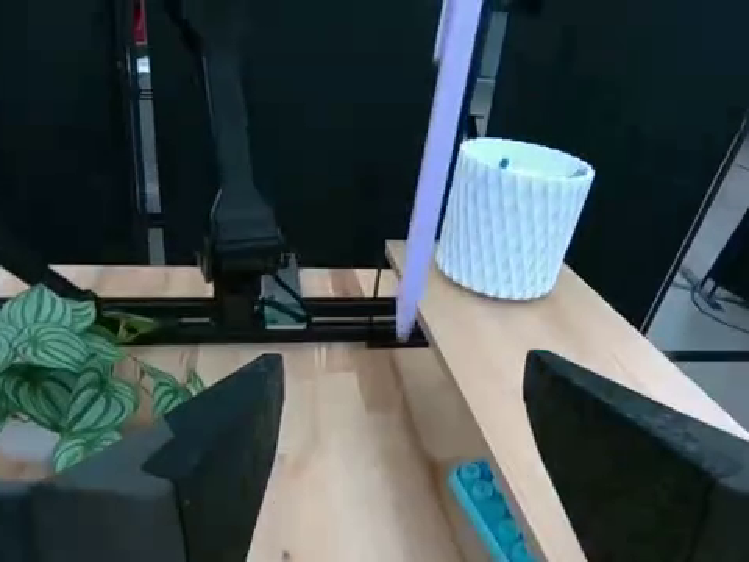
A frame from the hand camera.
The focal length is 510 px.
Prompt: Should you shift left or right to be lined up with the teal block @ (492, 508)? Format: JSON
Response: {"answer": "right"}

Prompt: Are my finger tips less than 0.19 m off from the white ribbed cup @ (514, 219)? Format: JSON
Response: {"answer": false}

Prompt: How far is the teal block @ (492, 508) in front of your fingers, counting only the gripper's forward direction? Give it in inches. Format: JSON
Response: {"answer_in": 9.2}

